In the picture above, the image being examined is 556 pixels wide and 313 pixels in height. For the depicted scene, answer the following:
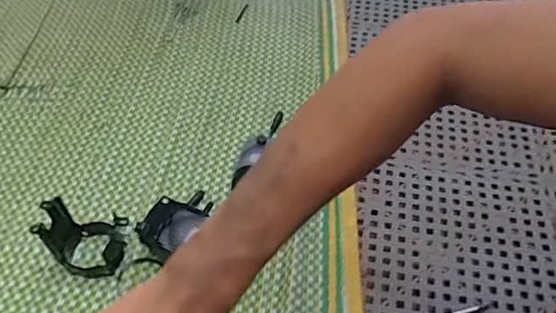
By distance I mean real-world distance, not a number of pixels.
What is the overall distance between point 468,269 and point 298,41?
1.942 ft

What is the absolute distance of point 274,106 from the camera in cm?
97.0

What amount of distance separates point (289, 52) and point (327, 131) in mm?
759

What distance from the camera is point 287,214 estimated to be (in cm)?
35.9

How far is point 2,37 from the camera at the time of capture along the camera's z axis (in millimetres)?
1104

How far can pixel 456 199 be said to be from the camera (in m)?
0.828

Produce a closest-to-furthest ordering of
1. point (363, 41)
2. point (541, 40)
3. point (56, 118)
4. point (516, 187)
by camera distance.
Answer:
1. point (541, 40)
2. point (516, 187)
3. point (56, 118)
4. point (363, 41)

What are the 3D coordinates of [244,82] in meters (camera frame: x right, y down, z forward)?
(-0.067, -0.147, 1.012)

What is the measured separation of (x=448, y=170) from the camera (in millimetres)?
865

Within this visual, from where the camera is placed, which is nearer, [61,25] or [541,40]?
[541,40]

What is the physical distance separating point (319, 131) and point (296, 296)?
433 mm

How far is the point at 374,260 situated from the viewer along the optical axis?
0.760m

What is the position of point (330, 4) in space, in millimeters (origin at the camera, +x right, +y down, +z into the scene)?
(123, -355, 1188)

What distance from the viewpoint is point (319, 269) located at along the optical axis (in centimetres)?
74.8

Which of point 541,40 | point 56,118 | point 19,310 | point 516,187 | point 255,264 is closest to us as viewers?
point 541,40

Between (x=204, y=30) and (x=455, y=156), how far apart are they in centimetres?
60.1

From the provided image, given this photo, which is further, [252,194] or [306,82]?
[306,82]

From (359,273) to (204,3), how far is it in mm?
755

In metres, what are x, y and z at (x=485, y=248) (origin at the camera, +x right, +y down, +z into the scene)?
(0.320, 0.141, 0.770)

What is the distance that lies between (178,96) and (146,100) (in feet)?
0.201

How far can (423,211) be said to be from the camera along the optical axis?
2.670ft

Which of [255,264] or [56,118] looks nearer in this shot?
[255,264]

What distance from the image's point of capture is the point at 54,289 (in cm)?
72.7
